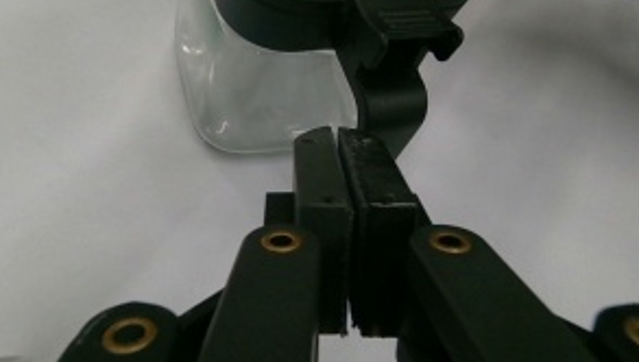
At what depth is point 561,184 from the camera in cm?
22.8

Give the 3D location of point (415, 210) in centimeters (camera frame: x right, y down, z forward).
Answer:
(1.6, 0.5, 8.0)

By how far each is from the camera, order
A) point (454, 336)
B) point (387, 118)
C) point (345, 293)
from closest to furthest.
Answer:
point (454, 336), point (345, 293), point (387, 118)

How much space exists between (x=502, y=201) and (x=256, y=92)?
0.382ft

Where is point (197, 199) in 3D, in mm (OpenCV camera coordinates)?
(-44, 7, 169)

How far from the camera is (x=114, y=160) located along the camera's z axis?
0.164 metres

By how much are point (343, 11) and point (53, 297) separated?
0.392 ft

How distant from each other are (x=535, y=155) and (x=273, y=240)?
0.623 ft

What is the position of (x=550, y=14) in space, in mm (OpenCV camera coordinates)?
(135, -98, 282)

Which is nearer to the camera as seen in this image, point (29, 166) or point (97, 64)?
point (29, 166)

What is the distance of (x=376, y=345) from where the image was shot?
16.8 cm

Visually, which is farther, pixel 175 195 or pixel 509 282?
pixel 175 195

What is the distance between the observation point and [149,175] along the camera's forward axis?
0.545ft

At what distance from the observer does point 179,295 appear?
0.154 meters

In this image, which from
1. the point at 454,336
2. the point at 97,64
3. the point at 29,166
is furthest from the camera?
the point at 97,64

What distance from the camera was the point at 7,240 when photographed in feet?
0.469

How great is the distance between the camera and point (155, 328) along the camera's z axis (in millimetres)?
60

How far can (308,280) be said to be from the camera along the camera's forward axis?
6.6 centimetres

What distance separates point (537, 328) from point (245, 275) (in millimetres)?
37

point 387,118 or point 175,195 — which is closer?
point 387,118

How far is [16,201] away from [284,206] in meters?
0.108

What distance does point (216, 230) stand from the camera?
0.166 metres

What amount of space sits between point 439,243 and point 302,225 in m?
0.022
